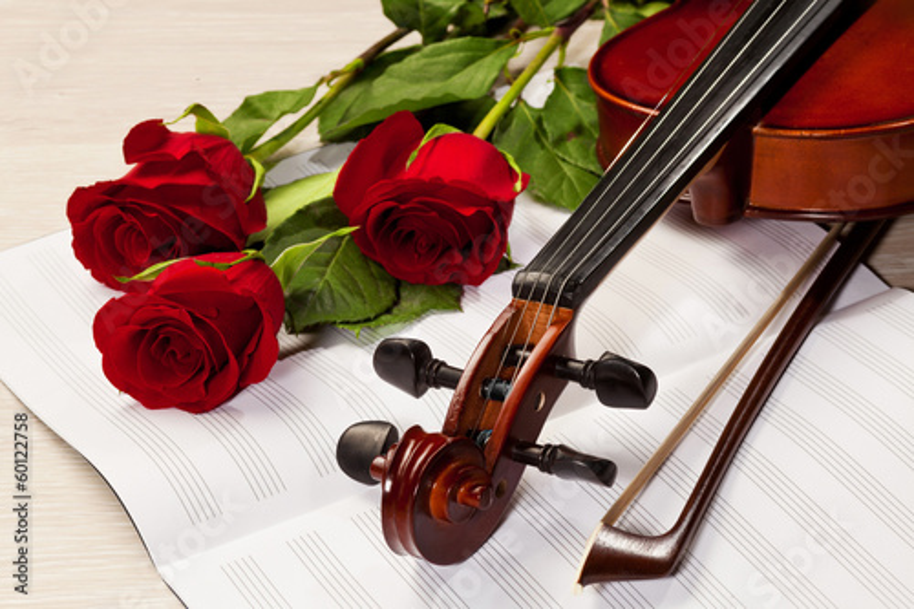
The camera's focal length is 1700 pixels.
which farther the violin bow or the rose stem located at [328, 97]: The rose stem
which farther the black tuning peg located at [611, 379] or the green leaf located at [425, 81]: The green leaf
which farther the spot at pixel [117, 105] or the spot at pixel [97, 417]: The spot at pixel [117, 105]
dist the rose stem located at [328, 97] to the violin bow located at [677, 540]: 362 millimetres
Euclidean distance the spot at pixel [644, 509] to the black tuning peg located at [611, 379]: 66 millimetres
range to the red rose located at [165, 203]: 711 millimetres
